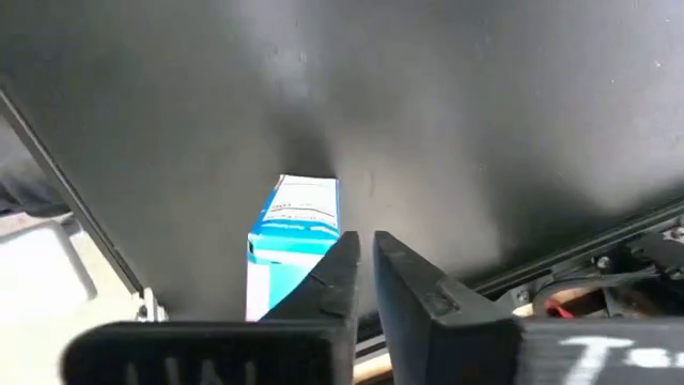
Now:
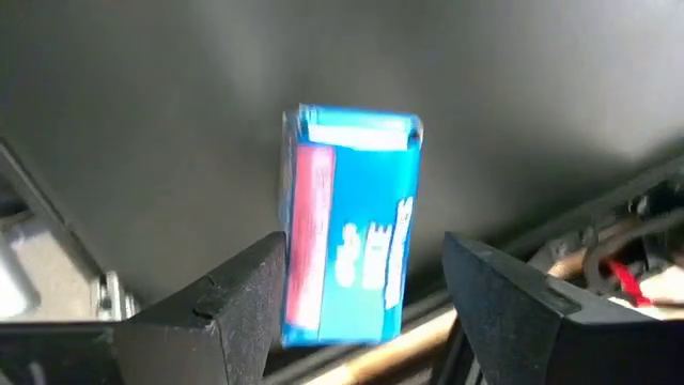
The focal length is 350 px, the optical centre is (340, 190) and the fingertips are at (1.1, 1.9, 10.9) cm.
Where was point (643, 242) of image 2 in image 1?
[605, 294]
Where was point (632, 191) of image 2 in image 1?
[597, 248]
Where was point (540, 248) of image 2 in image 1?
[503, 292]
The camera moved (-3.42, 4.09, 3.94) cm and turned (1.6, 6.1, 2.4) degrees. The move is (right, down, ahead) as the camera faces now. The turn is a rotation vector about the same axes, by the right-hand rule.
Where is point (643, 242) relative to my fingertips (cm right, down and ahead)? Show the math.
In image 1: (605, 294)
Lens distortion: small
With the camera's turn undone = (605, 294) rotated by (-1.6, -6.1, -2.4) degrees = (556, 287)
Shift in x = 556 - 643 = -87 px
Pixels from centre = 556 - 340 = 216 px
Depth = (focal length · move right - pixels from centre · move ahead) / shift = (350 · (-3.42) - 216 · 3.94) / (-87) = (-1197 - 851.04) / (-87) = -2048.04 / (-87) = 23.5 cm
Right of the camera ≈ 20.7 cm
Down from the camera ≈ 3.6 cm
Offset = (right, down, depth) - fingertips = (20.7, 3.6, 23.5) - (1.1, 1.9, 10.9) = (19.6, 1.7, 12.6) cm
Between the fingers? no
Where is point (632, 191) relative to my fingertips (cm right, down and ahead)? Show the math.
In image 1: (597, 248)
Lens distortion: small
With the camera's turn undone = (597, 248) rotated by (-1.6, -6.1, -2.4) degrees = (547, 244)
Shift in x = 547 - 632 = -85 px
Pixels from centre = 547 - 340 = 207 px
Depth = (focal length · move right - pixels from centre · move ahead) / shift = (350 · (-3.42) - 207 · 3.94) / (-85) = (-1197 - 815.58) / (-85) = -2012.58 / (-85) = 23.7 cm
Right of the camera ≈ 20.1 cm
Down from the camera ≈ 0.1 cm
Offset = (right, down, depth) - fingertips = (20.1, 0.1, 23.7) - (1.1, 1.9, 10.9) = (19.0, -1.8, 12.8) cm
Between the fingers? no
